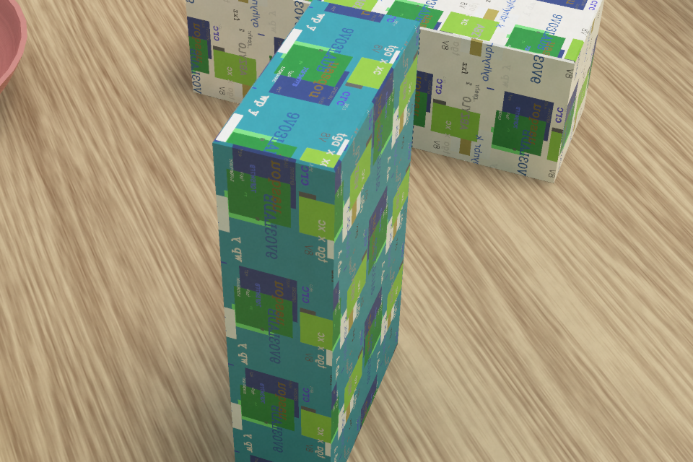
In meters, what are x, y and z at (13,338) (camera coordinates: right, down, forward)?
(-0.145, 0.047, 0.528)

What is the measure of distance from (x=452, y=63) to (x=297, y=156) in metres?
0.24

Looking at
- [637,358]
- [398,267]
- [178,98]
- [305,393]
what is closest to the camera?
[305,393]

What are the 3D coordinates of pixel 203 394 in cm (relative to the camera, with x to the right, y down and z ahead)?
(-6.0, 6.8, 50.7)

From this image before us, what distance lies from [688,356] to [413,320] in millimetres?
121

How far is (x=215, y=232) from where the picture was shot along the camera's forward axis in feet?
1.90

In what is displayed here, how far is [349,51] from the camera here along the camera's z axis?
1.318 feet

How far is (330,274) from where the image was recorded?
0.39 metres

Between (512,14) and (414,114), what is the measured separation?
70 millimetres

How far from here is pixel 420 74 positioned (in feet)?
1.96

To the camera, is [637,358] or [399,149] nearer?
[399,149]

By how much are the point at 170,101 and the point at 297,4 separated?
3.98 inches

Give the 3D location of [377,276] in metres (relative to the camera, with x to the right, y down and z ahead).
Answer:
(0.011, 0.017, 0.452)

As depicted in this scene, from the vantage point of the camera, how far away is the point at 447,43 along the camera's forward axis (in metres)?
0.58

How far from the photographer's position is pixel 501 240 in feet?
1.90

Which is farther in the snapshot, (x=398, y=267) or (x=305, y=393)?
(x=398, y=267)

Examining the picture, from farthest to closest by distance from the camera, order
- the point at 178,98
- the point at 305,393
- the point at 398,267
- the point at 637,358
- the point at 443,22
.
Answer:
the point at 178,98 > the point at 443,22 > the point at 637,358 > the point at 398,267 > the point at 305,393

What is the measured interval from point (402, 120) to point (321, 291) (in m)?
0.07

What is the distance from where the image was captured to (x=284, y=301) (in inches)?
15.83

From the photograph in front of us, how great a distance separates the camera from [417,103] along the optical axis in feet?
2.00

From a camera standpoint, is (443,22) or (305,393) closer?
(305,393)

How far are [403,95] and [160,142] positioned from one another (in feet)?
0.79

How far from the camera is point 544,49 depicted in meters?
0.57
